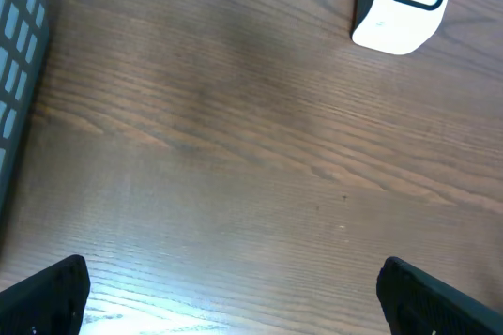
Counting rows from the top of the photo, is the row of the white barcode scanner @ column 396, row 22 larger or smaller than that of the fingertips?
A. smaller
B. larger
A.

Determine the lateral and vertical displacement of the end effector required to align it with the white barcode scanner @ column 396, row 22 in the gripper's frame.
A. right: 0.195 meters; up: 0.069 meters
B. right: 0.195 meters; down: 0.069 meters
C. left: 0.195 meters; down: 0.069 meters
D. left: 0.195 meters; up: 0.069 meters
A.

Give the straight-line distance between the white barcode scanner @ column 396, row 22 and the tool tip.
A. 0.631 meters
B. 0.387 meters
B.

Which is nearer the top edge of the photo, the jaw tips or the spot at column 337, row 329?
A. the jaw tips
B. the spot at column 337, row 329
A.

